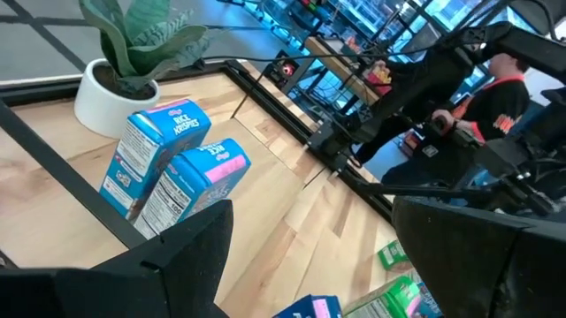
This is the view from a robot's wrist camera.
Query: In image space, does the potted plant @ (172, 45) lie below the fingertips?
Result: No.
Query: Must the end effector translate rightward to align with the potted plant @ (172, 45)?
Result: No
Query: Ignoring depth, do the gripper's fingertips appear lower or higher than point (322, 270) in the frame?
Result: In the frame, the gripper's fingertips appear higher than point (322, 270).
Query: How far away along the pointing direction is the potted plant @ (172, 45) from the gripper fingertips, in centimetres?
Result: I'd say 25.3 cm.
